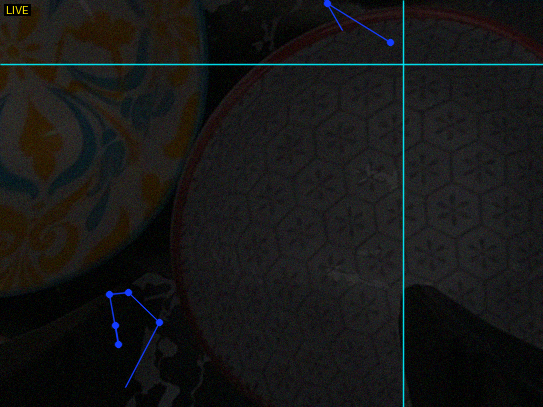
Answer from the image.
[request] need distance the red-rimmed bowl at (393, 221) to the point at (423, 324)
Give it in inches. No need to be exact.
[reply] I get 3 inches.
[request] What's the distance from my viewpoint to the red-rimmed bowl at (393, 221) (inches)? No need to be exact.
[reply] 7 inches, roughly.
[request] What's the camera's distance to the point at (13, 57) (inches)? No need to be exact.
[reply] Roughly 7 inches from the viewpoint.
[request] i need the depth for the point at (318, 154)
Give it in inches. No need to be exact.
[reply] Around 7 inches.
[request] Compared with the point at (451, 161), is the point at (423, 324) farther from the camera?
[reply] No.
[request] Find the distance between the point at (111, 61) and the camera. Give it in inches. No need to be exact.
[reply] 7 inches or so.
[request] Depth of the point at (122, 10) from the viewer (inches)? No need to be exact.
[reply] Its depth is about 6 inches.
